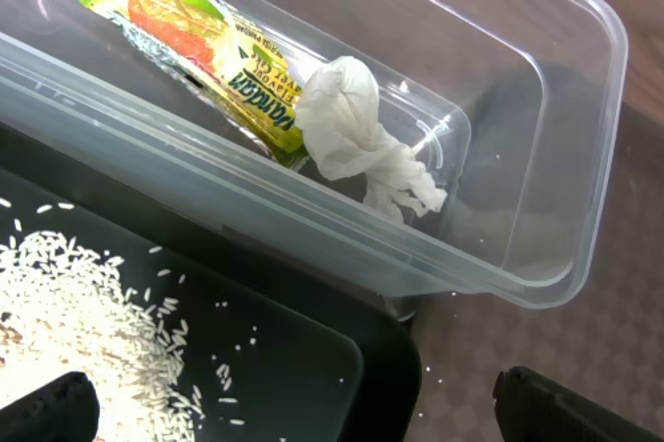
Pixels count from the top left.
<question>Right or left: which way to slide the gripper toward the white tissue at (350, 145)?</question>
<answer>Right, I think.</answer>
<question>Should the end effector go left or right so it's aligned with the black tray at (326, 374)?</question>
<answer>The black tray at (326, 374)? right.</answer>
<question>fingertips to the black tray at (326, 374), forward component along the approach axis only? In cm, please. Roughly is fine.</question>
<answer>9 cm.</answer>
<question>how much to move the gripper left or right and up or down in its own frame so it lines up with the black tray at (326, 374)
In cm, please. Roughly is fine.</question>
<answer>Go 2 cm right and 8 cm down.</answer>
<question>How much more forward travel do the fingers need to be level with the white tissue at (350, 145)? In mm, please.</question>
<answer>The white tissue at (350, 145) is 121 mm ahead.</answer>
